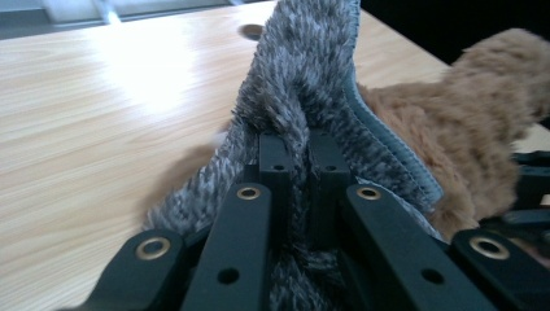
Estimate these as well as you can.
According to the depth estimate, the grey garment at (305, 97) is 4.7 inches from the camera.
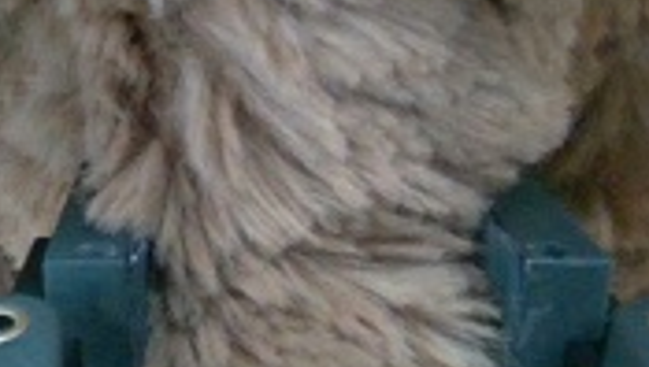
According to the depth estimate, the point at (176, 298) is 3.0 inches from the camera.
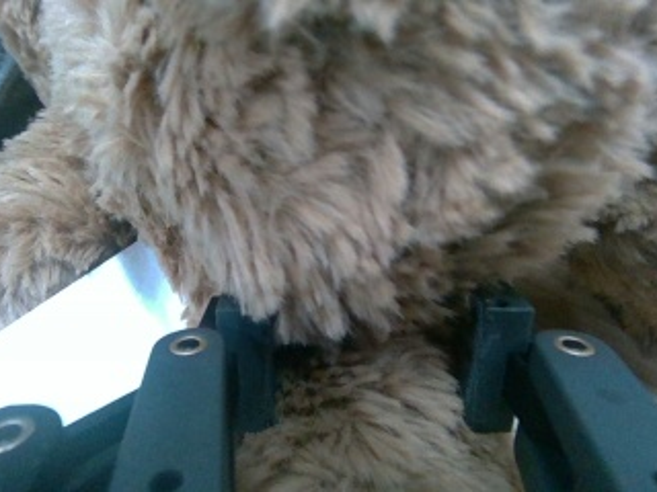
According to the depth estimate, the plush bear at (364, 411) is 3.6 inches from the camera.
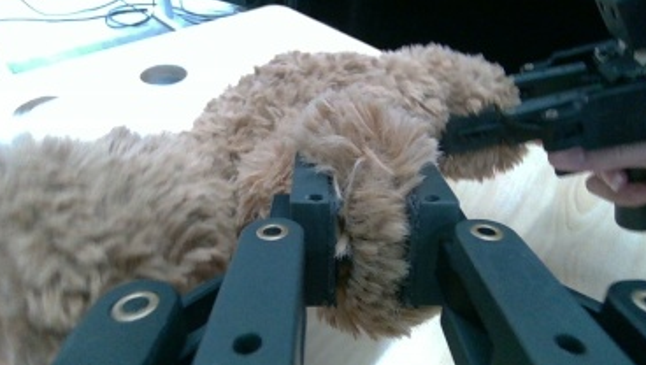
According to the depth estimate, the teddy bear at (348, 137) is 4.0 inches from the camera.
